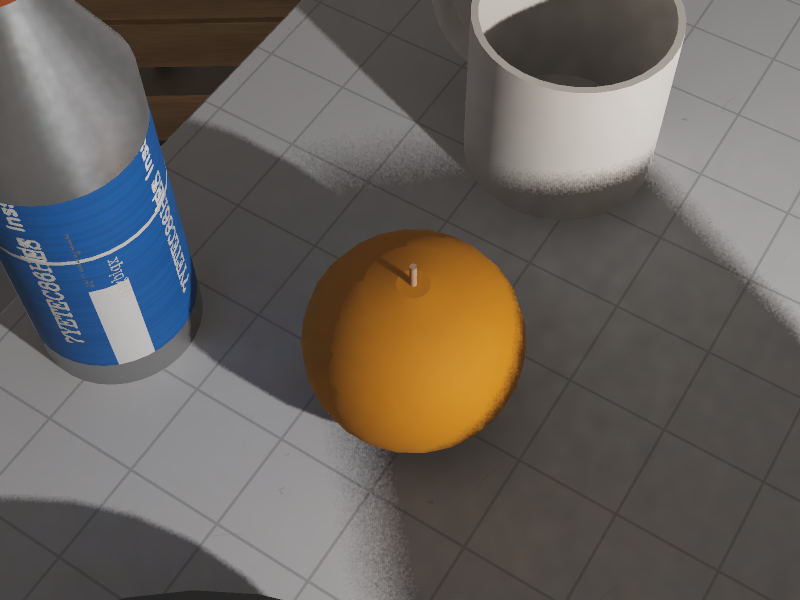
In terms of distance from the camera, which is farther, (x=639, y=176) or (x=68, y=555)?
(x=639, y=176)

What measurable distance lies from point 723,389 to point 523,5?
0.181 meters

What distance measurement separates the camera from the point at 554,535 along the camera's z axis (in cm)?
42.7

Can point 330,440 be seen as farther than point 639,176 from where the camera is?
No

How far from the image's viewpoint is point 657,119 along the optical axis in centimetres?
47.6

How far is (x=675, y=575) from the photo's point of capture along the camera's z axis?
41.8 centimetres

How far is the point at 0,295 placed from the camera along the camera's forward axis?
150.3 centimetres

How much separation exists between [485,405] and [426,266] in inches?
2.04

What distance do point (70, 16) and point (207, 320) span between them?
0.532 feet

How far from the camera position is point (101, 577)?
1.379ft

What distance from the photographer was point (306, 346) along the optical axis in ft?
1.361

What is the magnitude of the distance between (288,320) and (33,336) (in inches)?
4.03

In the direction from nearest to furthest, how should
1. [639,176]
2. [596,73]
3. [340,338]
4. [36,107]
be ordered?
[36,107] → [340,338] → [639,176] → [596,73]

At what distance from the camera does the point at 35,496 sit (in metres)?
0.437

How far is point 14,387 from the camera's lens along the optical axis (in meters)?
0.462

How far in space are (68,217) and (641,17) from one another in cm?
25.5

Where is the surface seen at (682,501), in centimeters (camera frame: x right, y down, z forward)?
(10.4, 7.4, 43.4)

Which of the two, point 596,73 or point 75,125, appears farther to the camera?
point 596,73

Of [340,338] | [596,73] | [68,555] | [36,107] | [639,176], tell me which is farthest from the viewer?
[596,73]

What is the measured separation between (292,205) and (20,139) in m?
0.176

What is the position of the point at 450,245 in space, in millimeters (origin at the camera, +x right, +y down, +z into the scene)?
(18, -19, 413)

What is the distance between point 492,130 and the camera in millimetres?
478

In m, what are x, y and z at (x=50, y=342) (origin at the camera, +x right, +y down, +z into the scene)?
(-0.132, 0.016, 0.447)
